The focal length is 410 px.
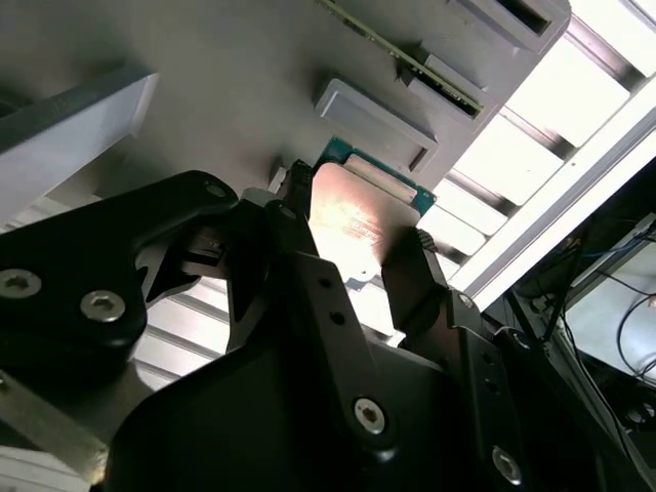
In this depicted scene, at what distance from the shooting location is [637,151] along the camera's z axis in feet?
0.667

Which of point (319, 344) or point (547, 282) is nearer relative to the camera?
point (319, 344)

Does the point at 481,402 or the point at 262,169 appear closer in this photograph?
the point at 481,402

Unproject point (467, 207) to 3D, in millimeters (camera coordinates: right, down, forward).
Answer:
(78, -20, 224)

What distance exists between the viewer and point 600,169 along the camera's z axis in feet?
0.687

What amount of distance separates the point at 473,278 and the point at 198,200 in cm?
19.7

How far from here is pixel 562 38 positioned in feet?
0.578

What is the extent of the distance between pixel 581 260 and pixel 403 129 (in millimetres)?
1077

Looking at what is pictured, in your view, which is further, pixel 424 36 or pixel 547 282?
pixel 547 282

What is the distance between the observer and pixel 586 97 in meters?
0.190

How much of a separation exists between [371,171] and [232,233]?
55 mm

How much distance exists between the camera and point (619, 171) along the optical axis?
209 mm

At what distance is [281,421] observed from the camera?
0.064 meters

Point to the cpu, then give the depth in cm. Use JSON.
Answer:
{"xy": [359, 219], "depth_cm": 14.5}

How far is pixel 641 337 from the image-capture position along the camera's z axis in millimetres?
1259

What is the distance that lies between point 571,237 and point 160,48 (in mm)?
1296

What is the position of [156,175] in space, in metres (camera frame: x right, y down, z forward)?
(-0.088, -0.035, 0.209)

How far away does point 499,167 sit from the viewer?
21.0 cm
